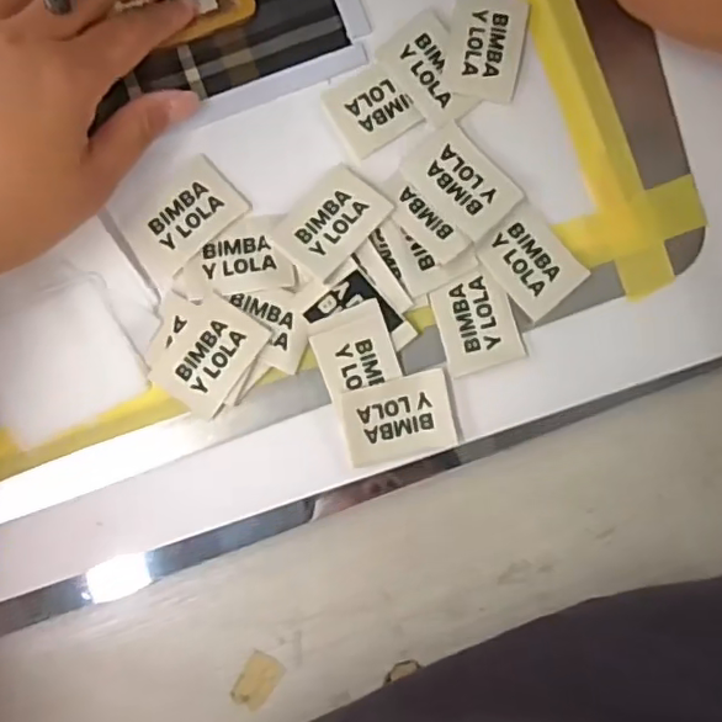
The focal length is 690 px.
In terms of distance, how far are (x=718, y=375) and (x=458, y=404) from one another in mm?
125

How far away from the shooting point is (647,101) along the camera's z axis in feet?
1.06

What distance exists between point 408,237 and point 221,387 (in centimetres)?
10.7

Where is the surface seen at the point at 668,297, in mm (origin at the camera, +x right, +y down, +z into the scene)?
(141, -29, 318)

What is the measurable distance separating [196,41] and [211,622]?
10.72 inches

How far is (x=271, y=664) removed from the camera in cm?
32.7

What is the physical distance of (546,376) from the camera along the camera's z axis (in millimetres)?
317

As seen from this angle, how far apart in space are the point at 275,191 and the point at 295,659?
0.22 meters

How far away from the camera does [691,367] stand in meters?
0.32

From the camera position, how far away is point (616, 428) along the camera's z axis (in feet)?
1.07

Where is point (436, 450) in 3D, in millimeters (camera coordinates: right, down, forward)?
(34, 40, 311)

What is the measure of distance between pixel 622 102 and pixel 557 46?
0.132ft

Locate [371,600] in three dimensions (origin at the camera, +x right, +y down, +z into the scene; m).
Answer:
(0.005, 0.114, 0.330)

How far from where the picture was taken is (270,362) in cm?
31.0

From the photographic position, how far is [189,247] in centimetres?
31.4

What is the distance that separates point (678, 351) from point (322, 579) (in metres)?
0.20

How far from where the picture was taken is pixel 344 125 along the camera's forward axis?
12.56 inches

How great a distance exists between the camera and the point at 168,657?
1.073 feet
